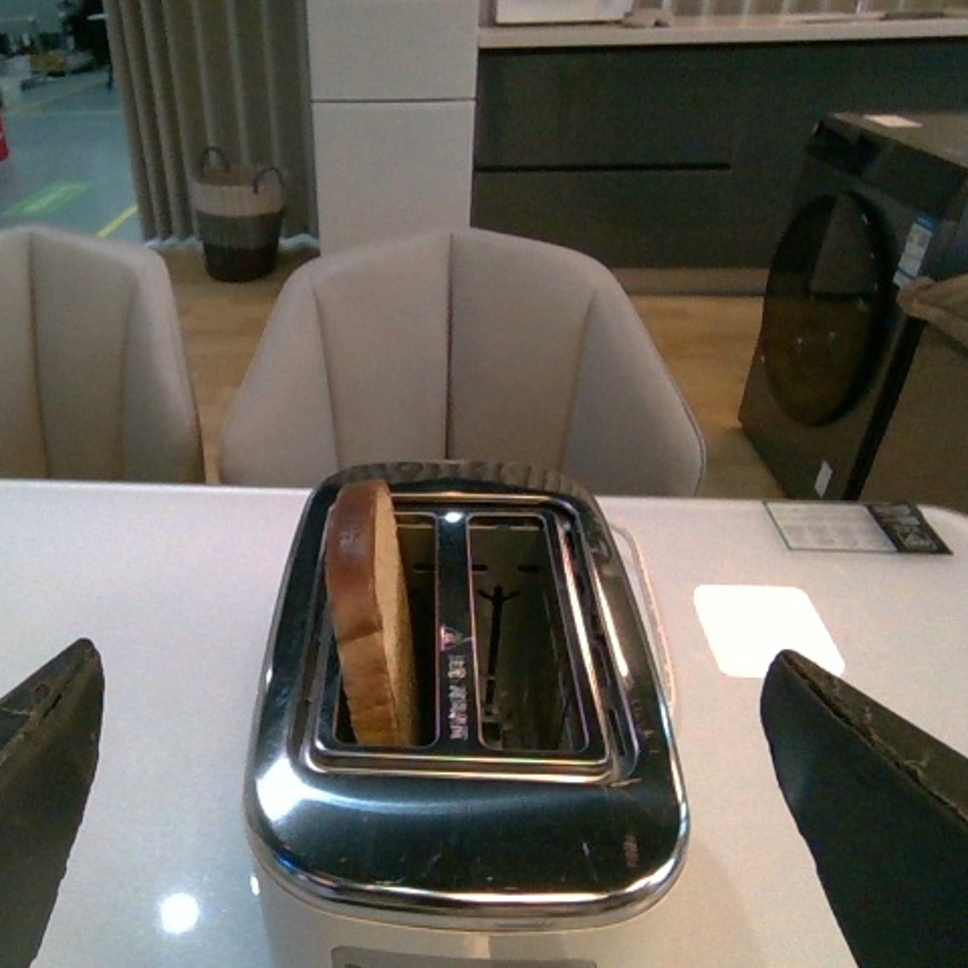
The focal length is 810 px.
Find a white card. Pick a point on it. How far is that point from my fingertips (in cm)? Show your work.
Where the fingertips would meet: pixel (427, 673), depth ~ 10.0 cm
White card: pixel (759, 628), depth ~ 59.6 cm
Forward = object depth - fingertip depth = 59.6 - 10.0 = 49.6 cm
Right of the fingertips ~ 28.6 cm
Down from the fingertips ~ 7.8 cm
Total distance = sqrt(forward**2 + right**2 + down**2) = sqrt(49.6**2 + 28.6**2 + 7.8**2) = 57.8 cm
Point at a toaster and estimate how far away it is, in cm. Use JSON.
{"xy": [466, 809], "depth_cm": 25.2}
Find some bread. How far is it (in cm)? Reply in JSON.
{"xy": [370, 608], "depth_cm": 28.5}
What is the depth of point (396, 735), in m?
0.296
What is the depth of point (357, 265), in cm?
85.6
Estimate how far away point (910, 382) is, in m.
1.552
